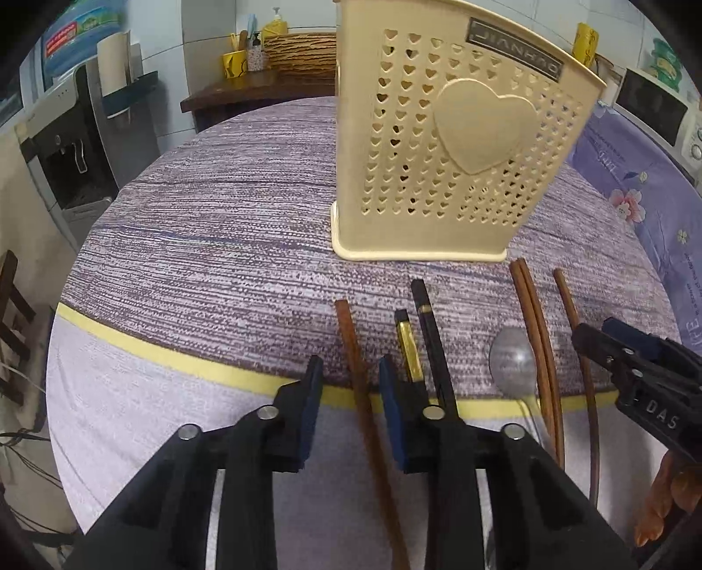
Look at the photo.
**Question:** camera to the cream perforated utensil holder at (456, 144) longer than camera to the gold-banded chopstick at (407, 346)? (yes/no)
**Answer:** no

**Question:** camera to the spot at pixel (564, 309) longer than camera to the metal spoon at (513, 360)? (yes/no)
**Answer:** yes

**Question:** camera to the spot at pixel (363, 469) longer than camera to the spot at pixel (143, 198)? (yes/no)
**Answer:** no

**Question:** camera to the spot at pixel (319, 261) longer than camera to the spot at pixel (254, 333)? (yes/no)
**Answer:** yes

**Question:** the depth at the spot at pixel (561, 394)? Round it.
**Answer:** I'd say 5 in.

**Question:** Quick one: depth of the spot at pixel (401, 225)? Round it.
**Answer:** Somewhere near 6 in.

